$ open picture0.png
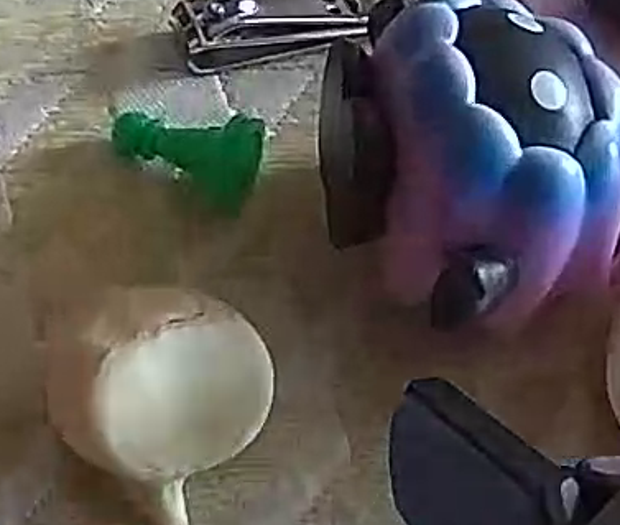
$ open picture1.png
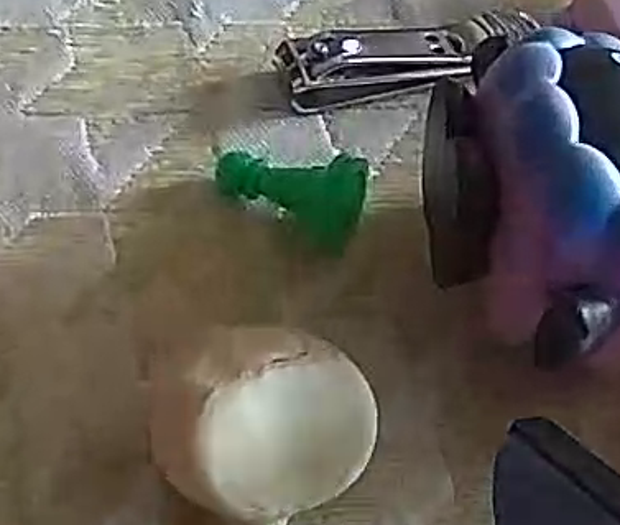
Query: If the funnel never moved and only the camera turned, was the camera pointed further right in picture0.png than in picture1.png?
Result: yes
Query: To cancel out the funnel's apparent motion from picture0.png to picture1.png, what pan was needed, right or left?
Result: right
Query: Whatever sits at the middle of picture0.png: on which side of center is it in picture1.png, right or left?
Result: right
